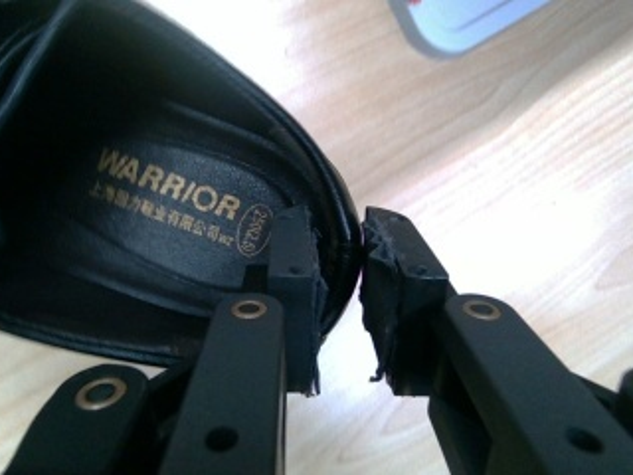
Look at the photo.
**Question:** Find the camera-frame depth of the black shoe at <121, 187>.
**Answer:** 17.4 centimeters or so.

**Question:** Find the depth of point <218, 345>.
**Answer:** 6.6 centimeters or so.

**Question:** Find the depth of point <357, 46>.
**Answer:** 20.3 centimeters or so.

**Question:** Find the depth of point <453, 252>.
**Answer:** 22.9 centimeters or so.

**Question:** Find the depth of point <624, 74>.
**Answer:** 24.3 centimeters or so.

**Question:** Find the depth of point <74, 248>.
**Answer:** 17.3 centimeters or so.

